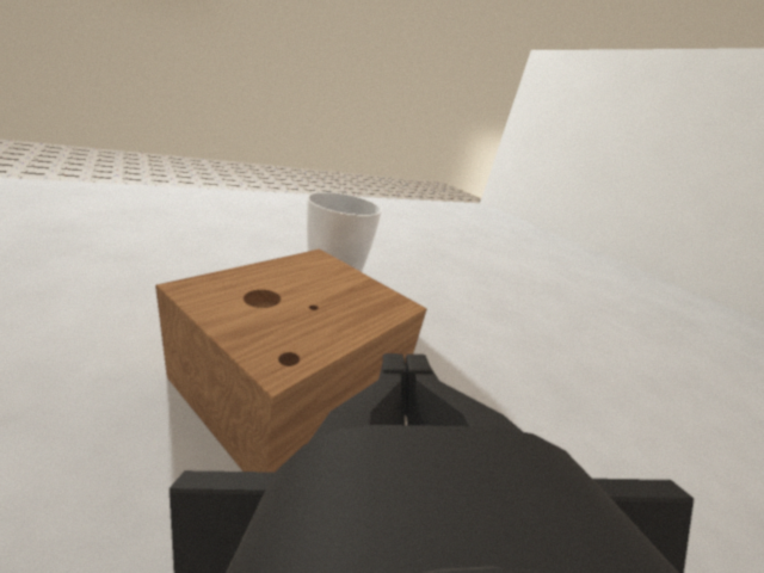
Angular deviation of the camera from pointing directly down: 63°
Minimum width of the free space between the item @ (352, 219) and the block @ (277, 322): 3.1 centimetres
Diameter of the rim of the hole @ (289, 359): 1.0 centimetres
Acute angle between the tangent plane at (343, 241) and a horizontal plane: 84°
